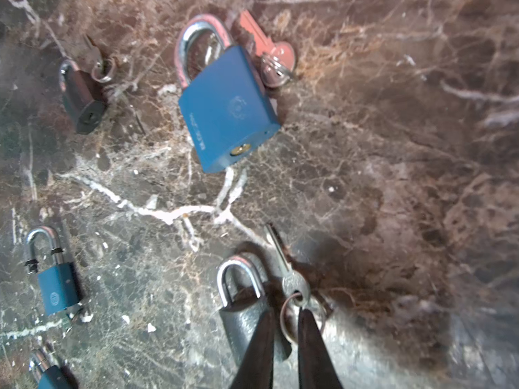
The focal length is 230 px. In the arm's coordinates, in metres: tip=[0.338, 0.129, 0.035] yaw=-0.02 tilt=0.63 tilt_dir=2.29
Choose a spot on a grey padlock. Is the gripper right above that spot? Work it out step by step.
Grey padlock: at (242, 322)
Going straight down, the gripper lands at: (299, 300)
Offset right in the picture ≈ -0.025 m
Offset up in the picture ≈ -0.009 m
Picture right, in the arm's axes = (cos(yaw), sin(yaw)) = (cos(-0.02), sin(-0.02)) = (1.000, -0.020)
Picture up, in the arm's axes = (-sin(yaw), cos(yaw)) = (0.020, 1.000)
Move = offset right · picture right + offset up · picture up = -0.025 · (1.000, -0.020) + (-0.009) · (0.020, 1.000) = (-0.025, -0.008) m
New position = tip + move = (0.338, 0.129) + (-0.025, -0.008) = (0.313, 0.121) m
Length of the move = √((-0.025)² + (-0.008)²) = 0.026 m
Lined up (within 0.02 m)? 0.026 ≥ 0.02, so no
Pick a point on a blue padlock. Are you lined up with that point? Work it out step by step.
Blue padlock: at (228, 112)
Going straight down, the gripper lands at: (299, 300)
Offset right in the picture ≈ -0.027 m
Offset up in the picture ≈ 0.083 m
Picture right, in the arm's axes = (cos(yaw), sin(yaw)) = (cos(-0.02), sin(-0.02)) = (1.000, -0.020)
Picture up, in the arm's axes = (-sin(yaw), cos(yaw)) = (0.020, 1.000)
Move = offset right · picture right + offset up · picture up = -0.027 · (1.000, -0.020) + 0.083 · (0.020, 1.000) = (-0.025, 0.084) m
New position = tip + move = (0.338, 0.129) + (-0.025, 0.084) = (0.313, 0.213) m
Length of the move = √((-0.025)² + 0.084²) = 0.088 m
Lined up (within 0.02 m)? 0.088 ≥ 0.02, so no
